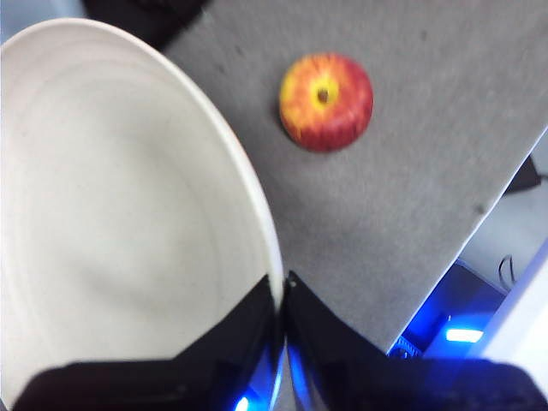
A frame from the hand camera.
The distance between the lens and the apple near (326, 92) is 30.7 centimeters.
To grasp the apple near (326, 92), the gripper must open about 7.6 centimeters.
